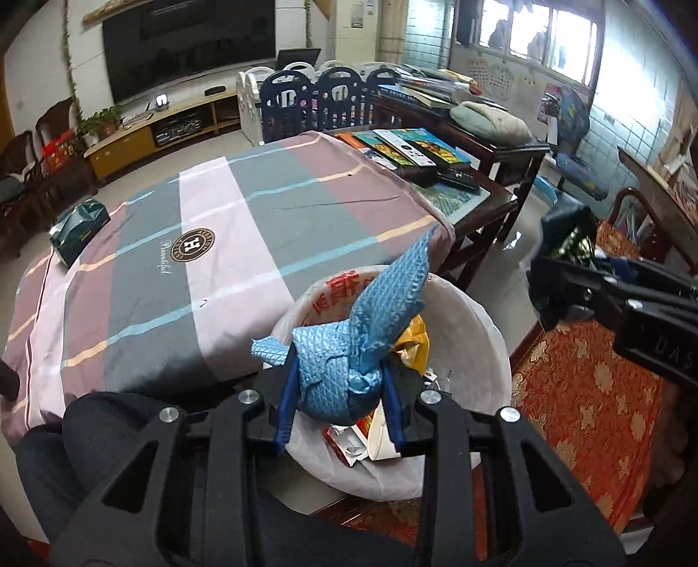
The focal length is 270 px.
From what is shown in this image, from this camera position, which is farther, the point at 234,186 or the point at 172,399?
the point at 234,186

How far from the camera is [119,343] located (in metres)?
0.276

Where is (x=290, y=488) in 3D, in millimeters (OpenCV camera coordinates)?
(-117, 516, 512)

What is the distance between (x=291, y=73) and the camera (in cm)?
126.7

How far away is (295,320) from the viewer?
0.309 m

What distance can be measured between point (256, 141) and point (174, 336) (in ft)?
5.751

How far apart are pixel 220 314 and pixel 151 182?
190.9 cm

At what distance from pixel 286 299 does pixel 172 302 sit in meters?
0.167

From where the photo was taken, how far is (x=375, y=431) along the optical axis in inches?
11.56

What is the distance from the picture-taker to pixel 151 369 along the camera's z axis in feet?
0.855

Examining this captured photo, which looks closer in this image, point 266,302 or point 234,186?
point 266,302

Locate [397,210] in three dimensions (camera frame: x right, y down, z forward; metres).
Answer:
(0.106, -0.126, 0.463)

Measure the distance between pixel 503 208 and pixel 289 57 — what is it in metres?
2.702

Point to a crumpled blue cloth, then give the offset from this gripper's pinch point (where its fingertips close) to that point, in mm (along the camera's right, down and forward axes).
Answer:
[349,362], offset (5, -3, -30)

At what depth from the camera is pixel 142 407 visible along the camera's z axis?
0.223 m

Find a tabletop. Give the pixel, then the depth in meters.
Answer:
[244, 209], 0.461 meters

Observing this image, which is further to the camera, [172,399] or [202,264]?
[202,264]

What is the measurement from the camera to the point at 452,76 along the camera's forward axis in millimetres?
620

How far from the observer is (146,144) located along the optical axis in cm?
163.2
